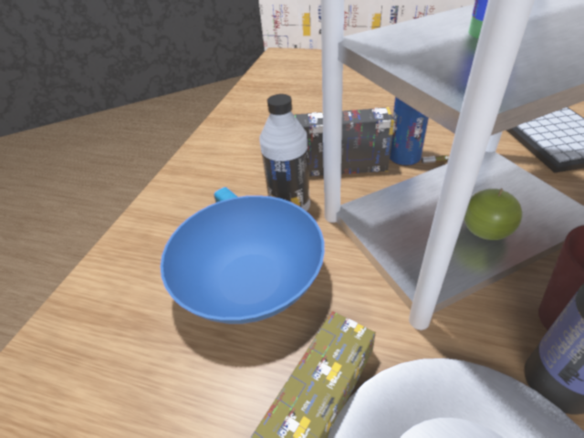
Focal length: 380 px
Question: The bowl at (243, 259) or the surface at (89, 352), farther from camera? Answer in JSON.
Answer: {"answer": "bowl at (243, 259)"}

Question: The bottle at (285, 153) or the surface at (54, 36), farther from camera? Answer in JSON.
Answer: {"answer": "surface at (54, 36)"}

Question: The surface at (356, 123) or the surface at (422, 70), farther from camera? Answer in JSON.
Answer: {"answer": "surface at (356, 123)"}

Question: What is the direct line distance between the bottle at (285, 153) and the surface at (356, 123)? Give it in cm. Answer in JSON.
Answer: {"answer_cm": 14.0}

